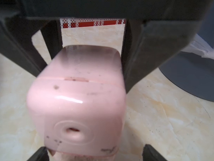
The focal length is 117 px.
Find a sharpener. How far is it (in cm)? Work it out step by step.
Pixel: (78, 103)
Endpoints: (26, 103), (125, 110)
Size in pixels = √((125 − 26)² + (110 − 103)²) = 99 px
Real size ≈ 4.9 cm
Distance = focal length × real size / size in pixels = 117 × 4.9 / 99 = 5.8 cm
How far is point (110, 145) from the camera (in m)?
0.067
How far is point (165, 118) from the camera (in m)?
0.199
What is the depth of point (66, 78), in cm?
6.1
